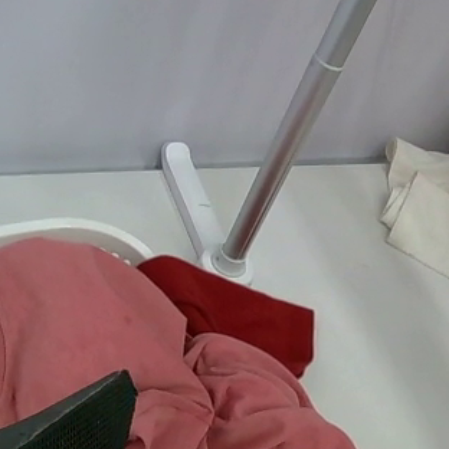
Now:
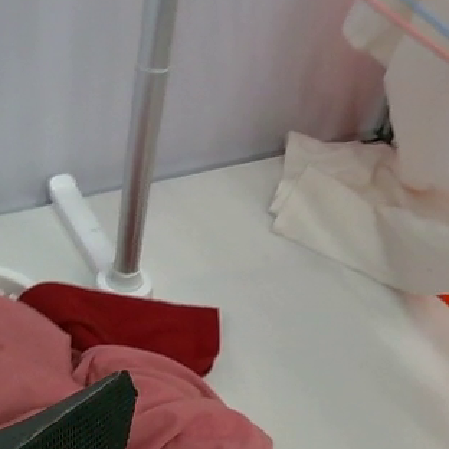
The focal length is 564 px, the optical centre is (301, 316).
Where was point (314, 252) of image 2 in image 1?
[411, 270]
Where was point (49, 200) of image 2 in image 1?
[160, 166]
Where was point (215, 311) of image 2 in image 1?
[310, 313]
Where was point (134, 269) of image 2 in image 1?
[243, 256]
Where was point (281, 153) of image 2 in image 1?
[384, 159]
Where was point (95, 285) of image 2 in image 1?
[202, 265]
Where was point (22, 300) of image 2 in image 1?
[140, 269]
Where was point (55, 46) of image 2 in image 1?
[208, 15]
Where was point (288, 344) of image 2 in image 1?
[377, 361]
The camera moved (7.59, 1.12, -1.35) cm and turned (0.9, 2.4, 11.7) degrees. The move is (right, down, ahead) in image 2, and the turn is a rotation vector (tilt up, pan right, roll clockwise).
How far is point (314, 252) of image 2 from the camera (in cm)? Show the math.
Same point in image 1: (411, 270)
Lens distortion: small
Corrected for the turn = (411, 270) rotated by (-0.9, -2.4, -11.7) degrees = (376, 260)
Disparity in x = 376 - 314 = 62 px
Pixels from centre = 376 - 301 = 75 px
Depth = (focal length * move right - pixels from centre * move ahead) / disparity = (564 * 7.59 - 75 * (-1.35)) / 62 = (4280.76 - (-101.25)) / 62 = 4382.01 / 62 = 70.7 cm
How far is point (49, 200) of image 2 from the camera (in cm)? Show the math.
Same point in image 1: (160, 166)
Lens distortion: small
Corrected for the turn = (160, 166) rotated by (-0.9, -2.4, -11.7) degrees = (108, 208)
Disparity in x = 108 - 49 = 59 px
Pixels from centre = 108 - 301 = -193 px
Depth = (focal length * move right - pixels from centre * move ahead) / disparity = (564 * 7.59 - (-193) * (-1.35)) / 59 = (4280.76 - 260.55) / 59 = 4020.21 / 59 = 68.1 cm
